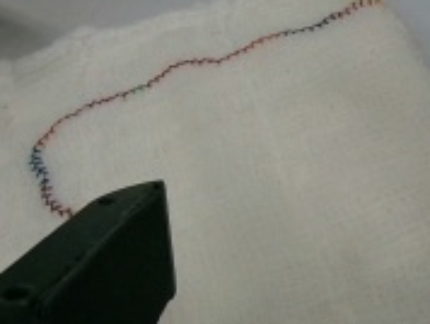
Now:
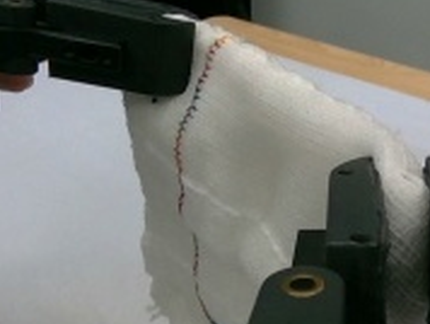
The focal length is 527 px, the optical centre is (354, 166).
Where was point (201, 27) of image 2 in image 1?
moved
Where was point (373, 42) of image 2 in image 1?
out of view
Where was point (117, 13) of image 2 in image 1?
moved
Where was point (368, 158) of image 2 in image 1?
moved
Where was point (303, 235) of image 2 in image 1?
on the gripper
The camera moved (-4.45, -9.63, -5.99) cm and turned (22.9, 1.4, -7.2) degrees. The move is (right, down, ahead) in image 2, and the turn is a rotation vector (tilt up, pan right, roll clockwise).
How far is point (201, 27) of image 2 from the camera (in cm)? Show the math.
In image 1: it moved, so can't triangulate
Depth ≈ 16.1 cm
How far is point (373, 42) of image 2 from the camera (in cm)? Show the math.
In image 1: out of view, so can't triangulate
Depth ≈ 177.5 cm
